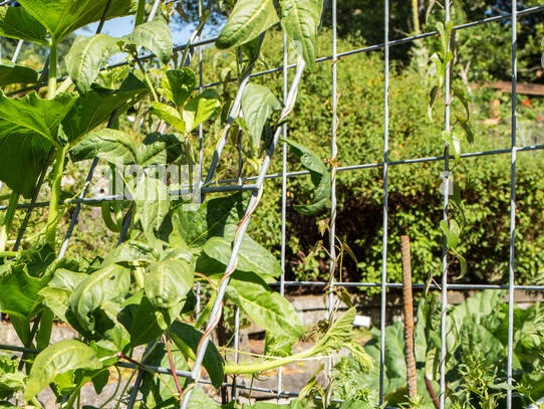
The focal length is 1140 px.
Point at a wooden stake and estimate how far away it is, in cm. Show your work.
Pixel: (409, 316)
Edges: (404, 235), (413, 400)
Apparent span = sqrt((413 - 404)**2 + (400 - 235)**2) = 165 px
Actual span ~ 32.6 cm
Distance = focal length * actual span / apparent span = 1140 * 32.6 / 165 = 225.2 cm
